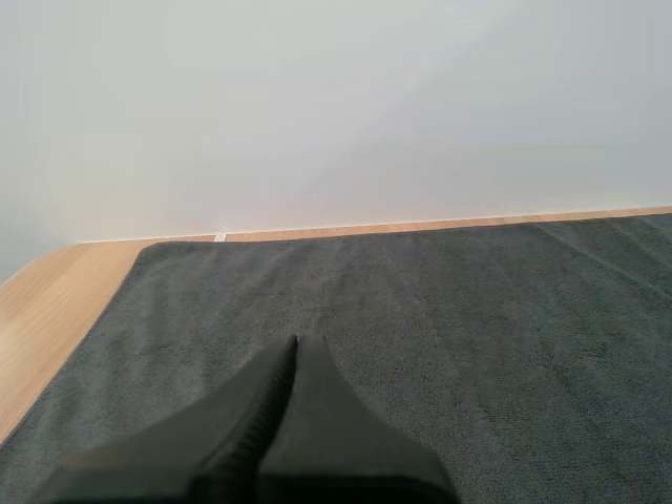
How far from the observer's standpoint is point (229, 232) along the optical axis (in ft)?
1.643

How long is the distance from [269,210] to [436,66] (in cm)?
24.0

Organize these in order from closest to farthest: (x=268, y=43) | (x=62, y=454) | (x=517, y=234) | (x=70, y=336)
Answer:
(x=62, y=454), (x=70, y=336), (x=268, y=43), (x=517, y=234)

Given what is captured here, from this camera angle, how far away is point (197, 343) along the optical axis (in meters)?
0.325

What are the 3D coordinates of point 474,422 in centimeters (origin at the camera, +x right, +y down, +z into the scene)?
(8.0, 10.6, 24.8)

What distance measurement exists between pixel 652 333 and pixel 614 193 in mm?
233

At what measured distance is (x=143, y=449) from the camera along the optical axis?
56 millimetres

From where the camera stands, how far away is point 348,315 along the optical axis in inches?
13.48

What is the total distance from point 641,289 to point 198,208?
45.9cm

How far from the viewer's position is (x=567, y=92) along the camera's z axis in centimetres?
41.9

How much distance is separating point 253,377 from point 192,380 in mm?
230

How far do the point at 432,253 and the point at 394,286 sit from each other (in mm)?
68

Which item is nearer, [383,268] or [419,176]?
[383,268]

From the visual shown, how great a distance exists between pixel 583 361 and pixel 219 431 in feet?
0.982

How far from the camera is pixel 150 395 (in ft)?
0.931

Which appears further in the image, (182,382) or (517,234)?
(517,234)

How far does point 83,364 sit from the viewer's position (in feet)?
1.028

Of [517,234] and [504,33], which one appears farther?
[517,234]

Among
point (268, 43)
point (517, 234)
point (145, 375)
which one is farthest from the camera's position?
point (517, 234)

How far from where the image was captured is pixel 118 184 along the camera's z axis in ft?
1.521

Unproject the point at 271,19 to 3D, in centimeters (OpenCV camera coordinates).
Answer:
(-6.7, -21.5, 37.7)

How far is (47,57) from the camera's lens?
390 mm

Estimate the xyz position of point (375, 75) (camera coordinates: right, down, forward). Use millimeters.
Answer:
(32, -175, 406)
